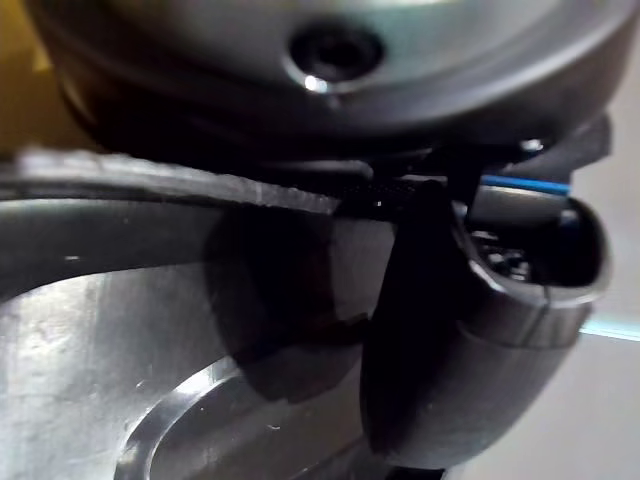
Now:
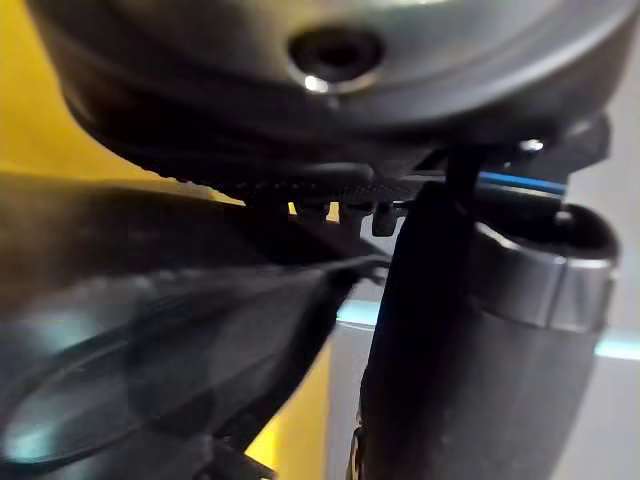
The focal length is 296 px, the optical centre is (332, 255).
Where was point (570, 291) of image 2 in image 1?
moved
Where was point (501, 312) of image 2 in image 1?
on the gripper
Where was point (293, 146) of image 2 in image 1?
on the gripper
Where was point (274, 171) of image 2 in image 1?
on the gripper
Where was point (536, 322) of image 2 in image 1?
moved
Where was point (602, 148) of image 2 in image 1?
on the gripper
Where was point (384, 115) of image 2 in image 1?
on the gripper
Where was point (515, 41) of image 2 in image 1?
on the gripper
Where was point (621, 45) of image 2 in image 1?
on the gripper
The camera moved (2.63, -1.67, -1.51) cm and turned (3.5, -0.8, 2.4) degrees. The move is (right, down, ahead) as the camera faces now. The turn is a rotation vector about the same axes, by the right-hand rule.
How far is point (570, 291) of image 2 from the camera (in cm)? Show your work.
Match in image 1: it moved, so can't triangulate
Estimated depth: about 4.4 cm
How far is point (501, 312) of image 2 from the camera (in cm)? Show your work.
Match in image 1: it moves with the camera, so can't triangulate
Estimated depth: about 4.7 cm
